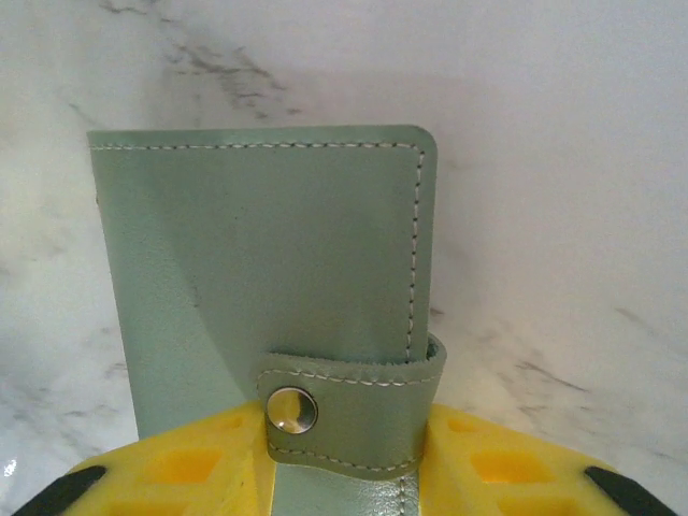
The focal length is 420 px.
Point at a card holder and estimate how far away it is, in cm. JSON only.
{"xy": [258, 247], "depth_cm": 8.0}
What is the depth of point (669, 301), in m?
0.077
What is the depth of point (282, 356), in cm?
8.1
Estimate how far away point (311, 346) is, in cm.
8.1
